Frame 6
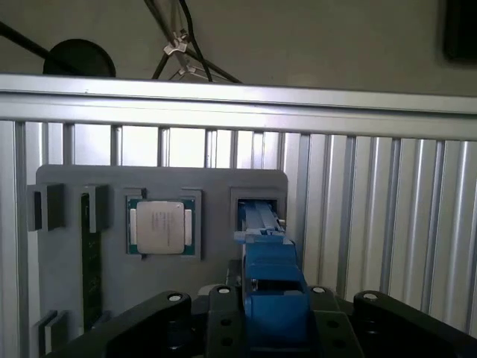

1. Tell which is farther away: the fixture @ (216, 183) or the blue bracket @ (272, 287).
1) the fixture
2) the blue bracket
1) the fixture
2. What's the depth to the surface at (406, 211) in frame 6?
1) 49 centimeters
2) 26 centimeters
2) 26 centimeters
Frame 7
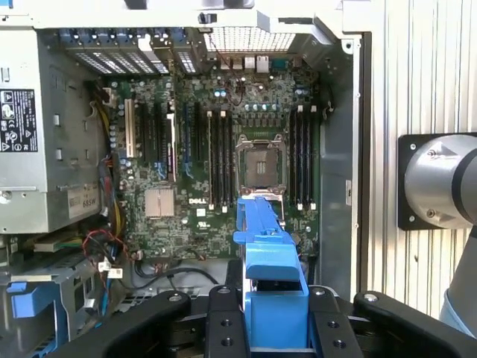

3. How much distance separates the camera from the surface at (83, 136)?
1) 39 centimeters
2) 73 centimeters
1) 39 centimeters
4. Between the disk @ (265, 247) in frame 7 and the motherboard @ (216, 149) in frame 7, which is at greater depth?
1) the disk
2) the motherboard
2) the motherboard
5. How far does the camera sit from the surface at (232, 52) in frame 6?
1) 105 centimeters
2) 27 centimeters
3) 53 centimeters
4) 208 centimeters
1) 105 centimeters
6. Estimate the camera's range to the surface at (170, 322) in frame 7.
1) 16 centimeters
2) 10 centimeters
2) 10 centimeters
